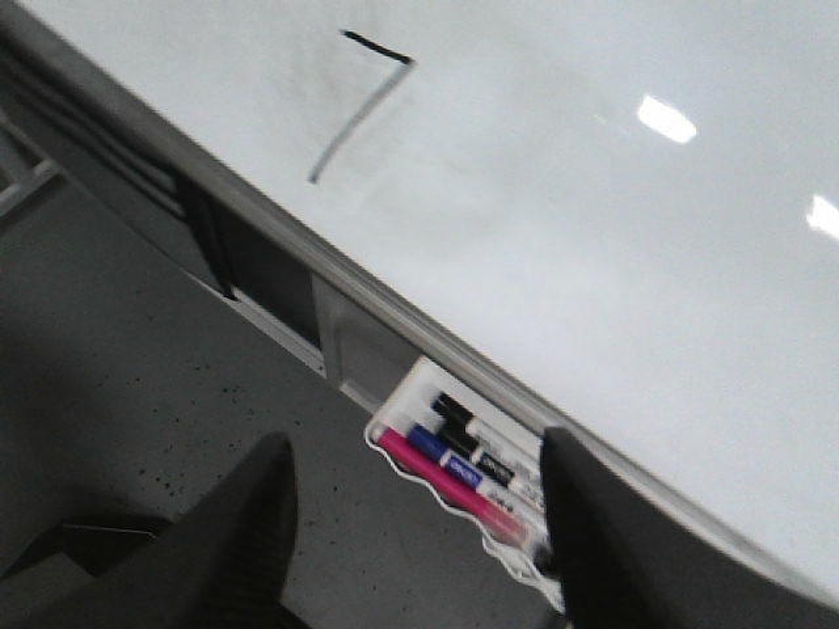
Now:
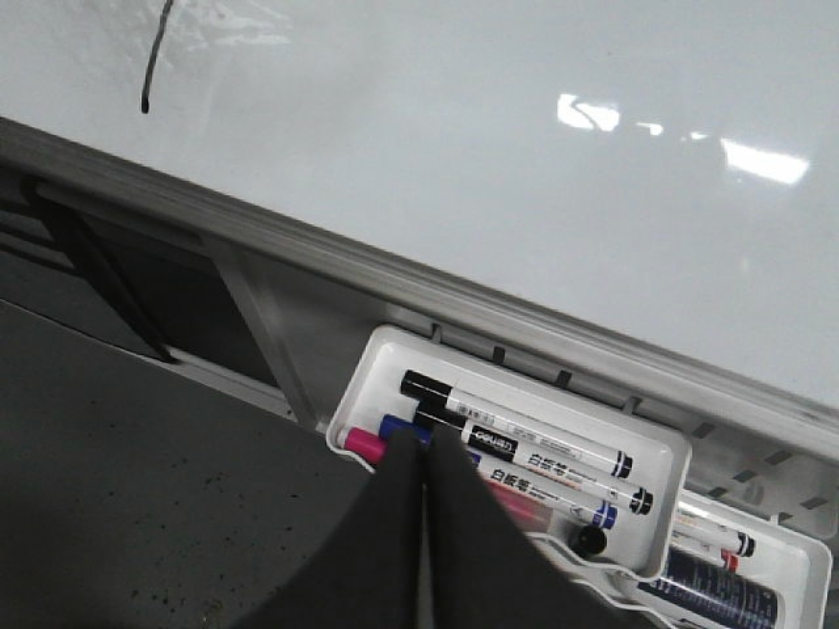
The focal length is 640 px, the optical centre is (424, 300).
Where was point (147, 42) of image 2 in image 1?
[331, 134]
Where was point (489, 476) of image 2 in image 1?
[485, 493]
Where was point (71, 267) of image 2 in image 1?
[181, 217]
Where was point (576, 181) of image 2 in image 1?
[619, 342]
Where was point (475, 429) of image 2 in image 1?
[484, 455]
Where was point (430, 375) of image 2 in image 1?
[458, 400]
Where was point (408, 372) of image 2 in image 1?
[442, 394]
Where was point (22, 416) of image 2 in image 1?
[72, 288]
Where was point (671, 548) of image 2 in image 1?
hidden
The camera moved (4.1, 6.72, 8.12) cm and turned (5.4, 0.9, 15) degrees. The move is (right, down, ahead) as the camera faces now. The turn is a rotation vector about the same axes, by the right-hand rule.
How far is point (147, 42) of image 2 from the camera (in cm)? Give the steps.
Match in image 1: (331, 134)
Lens distortion: small
Without the rotation = (331, 134) rotated by (-5.4, -0.9, -15) degrees = (291, 226)
Disparity in y = 226 − 42 = 184 px
Pixels from centre = 226 − 300 = -74 px
Depth = (focal length × move down − pixels from centre × move ahead) / disparity = (640 × 6.72 − (-74) × 8.12) / 184 = (4300.8 − (-600.88)) / 184 = 4901.68 / 184 = 26.6 cm
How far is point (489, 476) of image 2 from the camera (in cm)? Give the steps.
Match in image 1: (485, 493)
Lens distortion: small
Without the rotation = (485, 493) rotated by (-5.4, -0.9, -15) degrees = (534, 538)
Disparity in y = 538 − 476 = 62 px
Pixels from centre = 538 − 300 = 238 px
Depth = (focal length × move down − pixels from centre × move ahead) / disparity = (640 × 6.72 − 238 × 8.12) / 62 = (4300.8 − 1932.56) / 62 = 2368.24 / 62 = 38.2 cm
